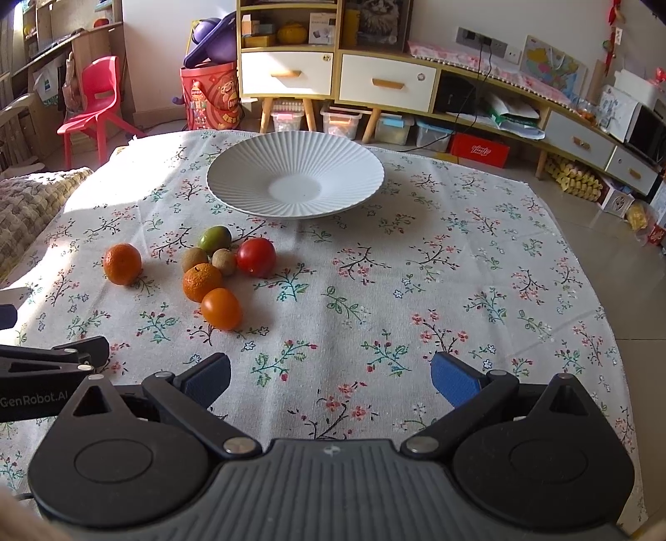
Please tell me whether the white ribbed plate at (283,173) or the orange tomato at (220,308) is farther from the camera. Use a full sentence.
Of the white ribbed plate at (283,173) and the orange tomato at (220,308), the one farther from the camera is the white ribbed plate.
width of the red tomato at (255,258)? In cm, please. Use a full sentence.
Edge to edge, the red tomato at (255,258) spans 3.6 cm.
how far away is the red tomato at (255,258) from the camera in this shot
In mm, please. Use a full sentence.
In camera coordinates, the red tomato at (255,258) has a depth of 268 mm.
